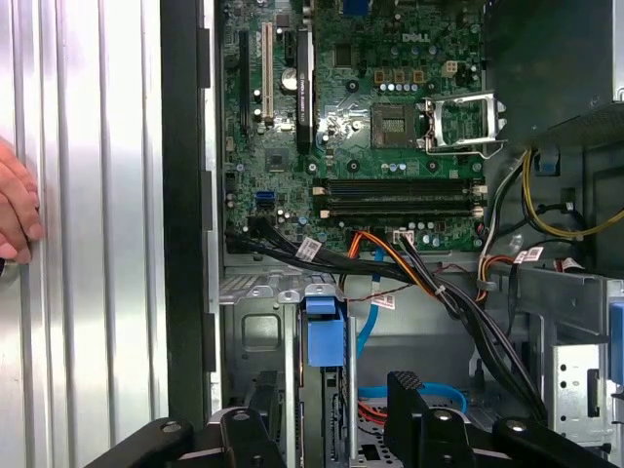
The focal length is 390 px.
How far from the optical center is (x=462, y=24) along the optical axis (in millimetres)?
368

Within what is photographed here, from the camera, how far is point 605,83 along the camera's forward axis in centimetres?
23.4

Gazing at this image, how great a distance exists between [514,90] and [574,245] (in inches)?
6.28

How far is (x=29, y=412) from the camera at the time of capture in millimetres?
372

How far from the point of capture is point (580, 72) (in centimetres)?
25.4

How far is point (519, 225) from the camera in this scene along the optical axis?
37.7 cm

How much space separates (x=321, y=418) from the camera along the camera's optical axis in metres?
0.228

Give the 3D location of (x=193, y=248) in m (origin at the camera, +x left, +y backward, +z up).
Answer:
(0.061, -0.203, -0.005)

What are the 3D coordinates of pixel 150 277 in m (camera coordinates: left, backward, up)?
(0.155, -0.376, -0.038)

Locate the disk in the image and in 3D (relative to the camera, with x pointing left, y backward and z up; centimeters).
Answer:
[324, 336], at (-0.8, -22.3, -5.7)

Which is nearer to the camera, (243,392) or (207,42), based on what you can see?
(207,42)

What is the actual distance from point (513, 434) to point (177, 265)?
16.3 centimetres

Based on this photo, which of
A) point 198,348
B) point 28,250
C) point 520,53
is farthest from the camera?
point 28,250

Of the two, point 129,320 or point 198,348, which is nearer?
point 198,348

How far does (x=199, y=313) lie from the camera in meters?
0.203

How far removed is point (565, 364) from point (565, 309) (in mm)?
53

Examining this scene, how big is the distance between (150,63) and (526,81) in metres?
0.340

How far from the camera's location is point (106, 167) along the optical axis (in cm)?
37.3
